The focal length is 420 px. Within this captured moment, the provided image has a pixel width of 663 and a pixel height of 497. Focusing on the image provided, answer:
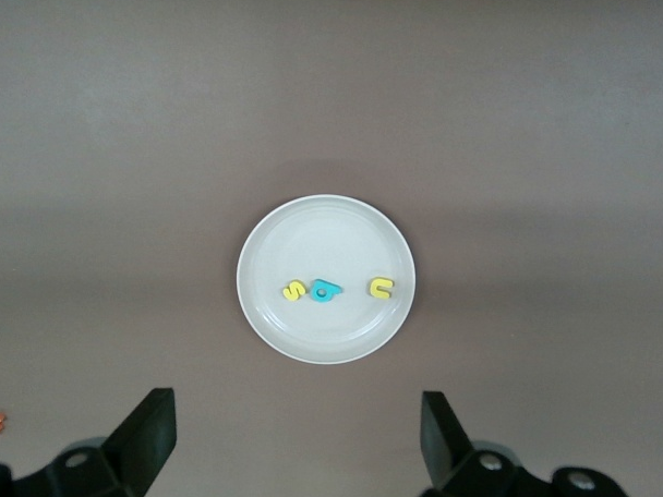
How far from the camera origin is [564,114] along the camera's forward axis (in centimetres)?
44.8

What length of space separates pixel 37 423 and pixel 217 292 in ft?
1.019

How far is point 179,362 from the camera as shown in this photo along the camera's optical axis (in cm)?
52.3

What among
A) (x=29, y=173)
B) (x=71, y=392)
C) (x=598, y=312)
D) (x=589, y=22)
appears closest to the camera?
(x=589, y=22)

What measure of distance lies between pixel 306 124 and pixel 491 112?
0.197 meters

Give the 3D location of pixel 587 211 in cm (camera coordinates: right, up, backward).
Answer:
(28.8, 4.1, -47.3)

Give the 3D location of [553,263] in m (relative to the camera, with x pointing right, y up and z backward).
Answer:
(0.257, -0.017, -0.487)

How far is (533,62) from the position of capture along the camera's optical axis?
17.16 inches

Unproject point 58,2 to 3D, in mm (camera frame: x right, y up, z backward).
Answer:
(-281, 253, -427)

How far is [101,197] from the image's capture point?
47.4 centimetres

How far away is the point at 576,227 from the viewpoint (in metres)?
0.477

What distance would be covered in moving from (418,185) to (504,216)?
0.343 feet

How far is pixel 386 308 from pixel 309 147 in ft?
0.669

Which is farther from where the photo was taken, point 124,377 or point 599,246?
point 124,377

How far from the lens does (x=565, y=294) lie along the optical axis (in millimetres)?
497

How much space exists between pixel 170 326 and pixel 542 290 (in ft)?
1.466

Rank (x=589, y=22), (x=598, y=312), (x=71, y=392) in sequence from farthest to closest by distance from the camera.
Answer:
(x=71, y=392), (x=598, y=312), (x=589, y=22)

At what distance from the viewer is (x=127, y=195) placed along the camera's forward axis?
1.552 feet

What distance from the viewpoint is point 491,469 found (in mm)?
101

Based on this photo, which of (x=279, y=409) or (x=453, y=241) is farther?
(x=279, y=409)

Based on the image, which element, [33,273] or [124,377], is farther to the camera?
[124,377]

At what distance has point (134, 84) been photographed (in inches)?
17.50

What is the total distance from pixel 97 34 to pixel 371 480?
624 millimetres
